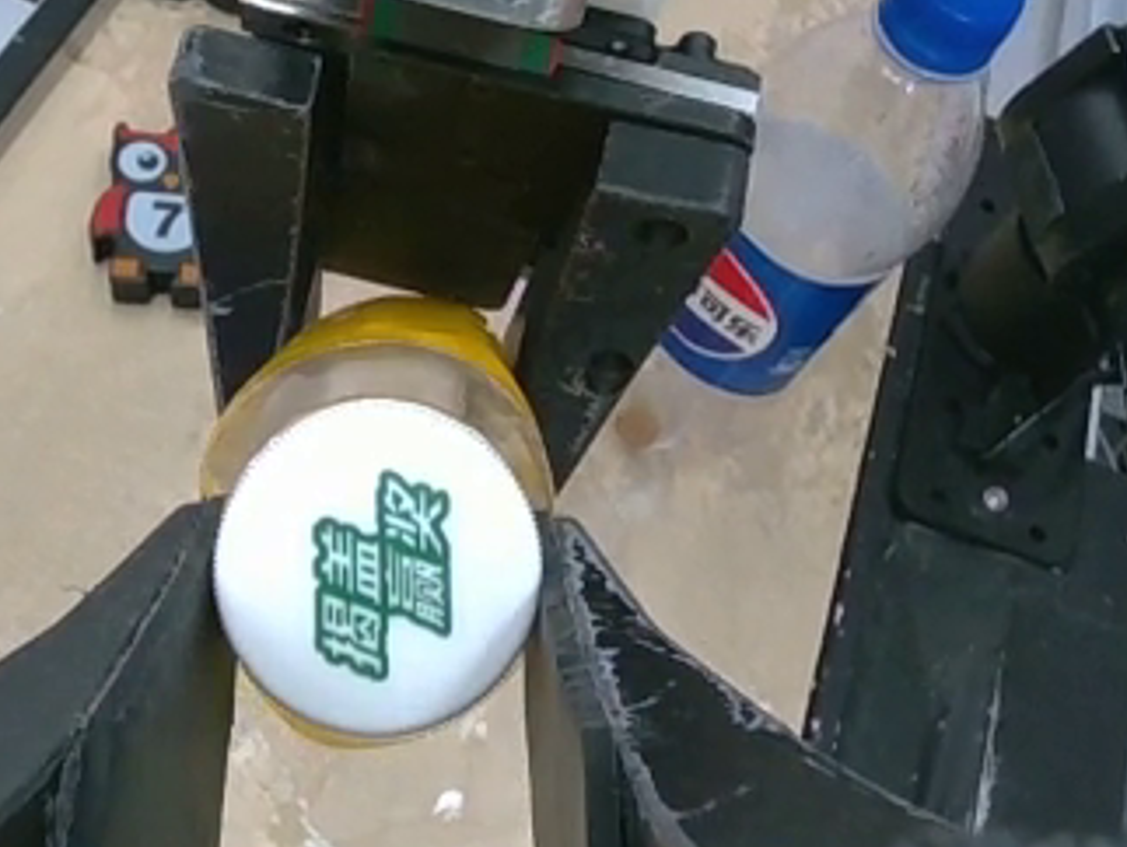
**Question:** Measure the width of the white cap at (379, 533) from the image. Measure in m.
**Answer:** Around 0.029 m across.

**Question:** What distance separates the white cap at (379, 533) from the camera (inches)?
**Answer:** The white cap at (379, 533) sits about 4.7 in away.

